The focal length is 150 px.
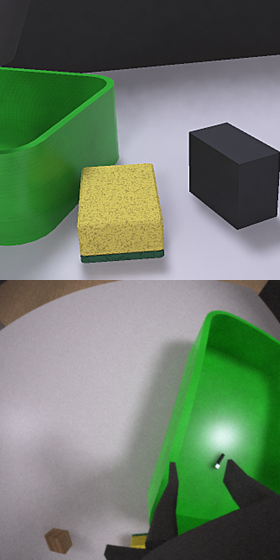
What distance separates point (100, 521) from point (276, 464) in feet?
0.96

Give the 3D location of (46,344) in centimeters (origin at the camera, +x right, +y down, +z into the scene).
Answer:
(-18.9, -14.8, 24.3)

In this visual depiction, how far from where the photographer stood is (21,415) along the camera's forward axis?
0.22 m

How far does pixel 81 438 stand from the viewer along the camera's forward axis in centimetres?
20.8

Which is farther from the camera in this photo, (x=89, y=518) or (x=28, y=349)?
(x=28, y=349)

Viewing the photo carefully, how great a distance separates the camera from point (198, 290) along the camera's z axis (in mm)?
259

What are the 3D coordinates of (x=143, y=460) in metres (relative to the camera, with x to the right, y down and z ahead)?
(0.004, 0.054, 0.200)

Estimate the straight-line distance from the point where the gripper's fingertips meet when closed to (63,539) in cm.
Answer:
22.5

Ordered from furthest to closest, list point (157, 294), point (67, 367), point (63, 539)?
point (157, 294)
point (67, 367)
point (63, 539)

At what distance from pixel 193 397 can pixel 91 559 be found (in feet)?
0.94

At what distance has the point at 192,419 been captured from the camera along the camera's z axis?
20.4 cm

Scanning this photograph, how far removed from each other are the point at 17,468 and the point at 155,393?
270 millimetres

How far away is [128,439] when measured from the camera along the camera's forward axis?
206 mm

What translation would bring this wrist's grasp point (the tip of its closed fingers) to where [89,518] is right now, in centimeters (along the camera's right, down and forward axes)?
(-12.2, 10.5, 8.7)

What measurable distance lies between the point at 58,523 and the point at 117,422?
0.637ft

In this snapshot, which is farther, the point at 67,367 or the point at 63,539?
the point at 67,367

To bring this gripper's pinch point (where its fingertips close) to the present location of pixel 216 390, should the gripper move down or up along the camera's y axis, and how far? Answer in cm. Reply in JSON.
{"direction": "up", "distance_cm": 8.4}

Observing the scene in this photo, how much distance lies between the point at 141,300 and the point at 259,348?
0.799 feet

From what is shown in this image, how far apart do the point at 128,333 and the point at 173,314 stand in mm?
98

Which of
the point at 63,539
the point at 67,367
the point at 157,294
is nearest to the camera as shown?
the point at 63,539

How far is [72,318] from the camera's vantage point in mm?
252

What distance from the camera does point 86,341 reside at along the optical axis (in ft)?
0.78

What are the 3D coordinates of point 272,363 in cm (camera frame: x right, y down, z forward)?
(22.3, -9.9, 17.9)

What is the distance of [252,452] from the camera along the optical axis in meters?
0.19

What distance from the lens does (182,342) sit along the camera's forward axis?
230mm
